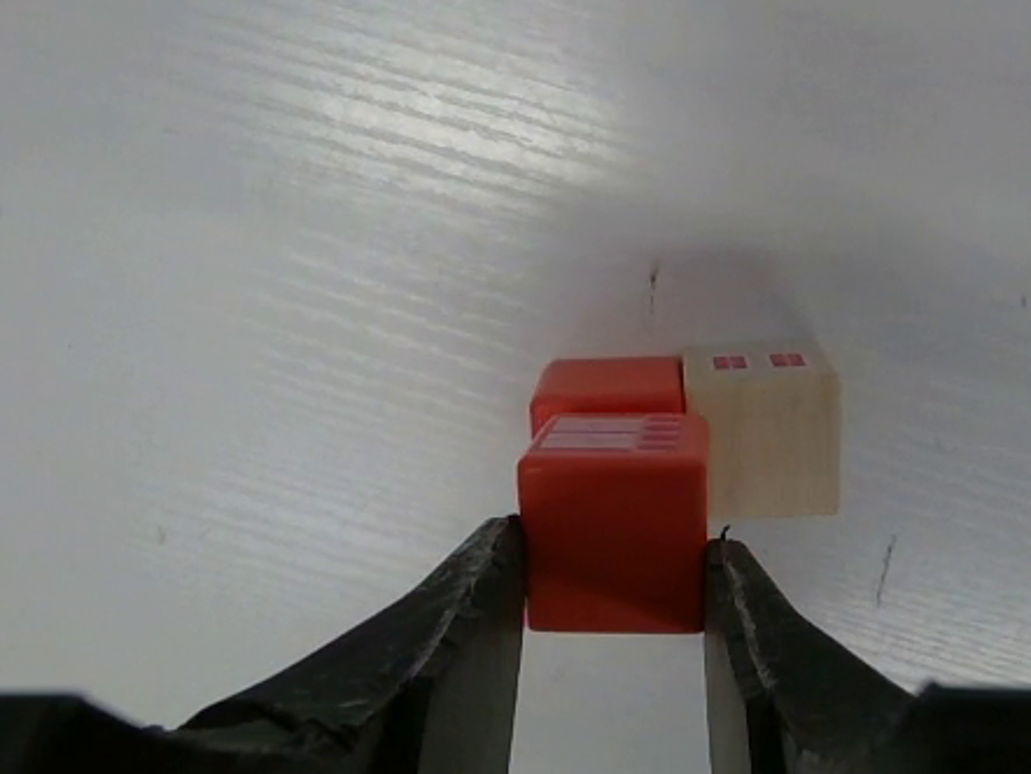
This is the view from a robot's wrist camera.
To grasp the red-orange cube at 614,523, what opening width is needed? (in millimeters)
29 millimeters
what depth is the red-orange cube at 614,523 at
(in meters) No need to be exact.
0.14 meters
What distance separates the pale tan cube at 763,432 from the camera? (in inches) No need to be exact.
7 inches
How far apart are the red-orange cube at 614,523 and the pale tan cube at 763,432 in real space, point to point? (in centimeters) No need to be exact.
5 centimeters
